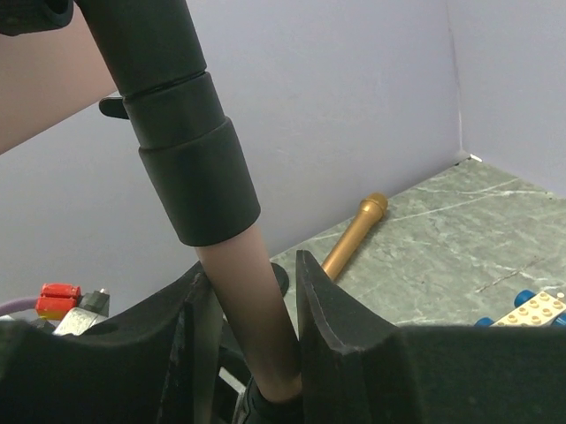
Prompt: Nearer to camera: the spot at pixel (397, 192), or the spot at pixel (319, 57)? Answer in JSON.
Response: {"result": "spot at pixel (319, 57)"}

Prompt: Nearer to camera: the black collar at pixel (194, 168), or the spot at pixel (129, 251)? Answer in JSON.
Response: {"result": "black collar at pixel (194, 168)"}

Prompt: Nearer to camera: the spot at pixel (228, 269), or the spot at pixel (367, 283)? Answer in JSON.
Response: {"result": "spot at pixel (228, 269)"}

Prompt: Nearer to camera: the spot at pixel (384, 256), or the spot at pixel (164, 178)? Answer in JSON.
Response: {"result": "spot at pixel (164, 178)"}

